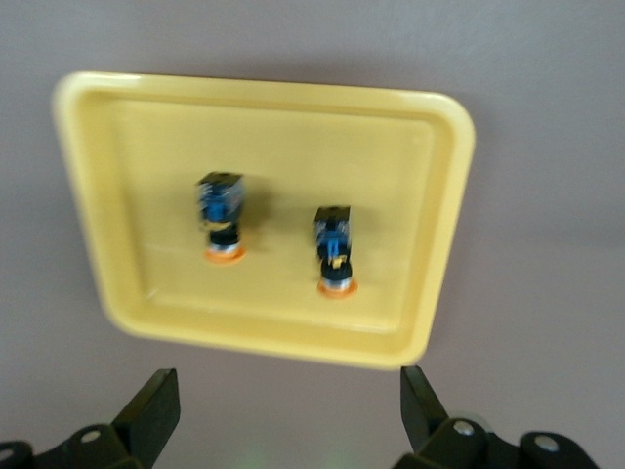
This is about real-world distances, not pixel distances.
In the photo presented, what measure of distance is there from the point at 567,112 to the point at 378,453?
43.7 centimetres

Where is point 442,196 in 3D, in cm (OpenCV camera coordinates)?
(10.2, -3.1, 30.2)

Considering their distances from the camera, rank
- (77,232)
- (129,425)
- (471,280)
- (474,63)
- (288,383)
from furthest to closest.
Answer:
(288,383), (77,232), (471,280), (474,63), (129,425)

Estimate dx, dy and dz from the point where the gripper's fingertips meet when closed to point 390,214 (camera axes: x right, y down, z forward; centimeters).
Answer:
(7.8, -7.9, 17.4)

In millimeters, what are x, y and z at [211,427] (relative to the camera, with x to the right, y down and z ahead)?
(-139, 258, 505)

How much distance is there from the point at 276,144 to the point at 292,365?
0.833ft

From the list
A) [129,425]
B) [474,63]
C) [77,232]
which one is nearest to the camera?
[129,425]

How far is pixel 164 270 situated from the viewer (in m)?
0.401

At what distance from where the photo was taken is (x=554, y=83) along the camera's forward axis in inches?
10.78

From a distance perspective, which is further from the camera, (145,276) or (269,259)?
(145,276)

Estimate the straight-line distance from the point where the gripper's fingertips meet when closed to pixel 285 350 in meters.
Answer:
0.235

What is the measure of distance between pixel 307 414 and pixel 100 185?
1.150 feet

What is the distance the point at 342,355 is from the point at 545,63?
0.995ft

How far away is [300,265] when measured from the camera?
0.375 meters

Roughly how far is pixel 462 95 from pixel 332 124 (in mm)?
102

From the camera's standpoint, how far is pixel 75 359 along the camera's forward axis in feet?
1.586

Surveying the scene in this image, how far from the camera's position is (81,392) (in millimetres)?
512

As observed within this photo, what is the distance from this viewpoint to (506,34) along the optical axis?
0.868 ft

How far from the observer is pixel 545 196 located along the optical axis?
0.311 metres

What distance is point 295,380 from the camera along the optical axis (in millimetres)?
445

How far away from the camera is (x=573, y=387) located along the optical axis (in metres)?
0.392

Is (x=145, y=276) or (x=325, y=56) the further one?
(x=145, y=276)

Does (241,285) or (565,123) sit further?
(241,285)

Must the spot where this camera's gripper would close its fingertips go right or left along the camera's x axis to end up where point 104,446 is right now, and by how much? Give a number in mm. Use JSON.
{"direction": "left", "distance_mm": 45}

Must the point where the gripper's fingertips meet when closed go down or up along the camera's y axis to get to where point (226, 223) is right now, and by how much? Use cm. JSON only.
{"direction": "up", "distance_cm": 7.1}

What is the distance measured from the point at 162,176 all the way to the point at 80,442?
287mm

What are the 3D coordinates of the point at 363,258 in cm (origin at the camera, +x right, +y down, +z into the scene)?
(4.7, 2.1, 36.2)
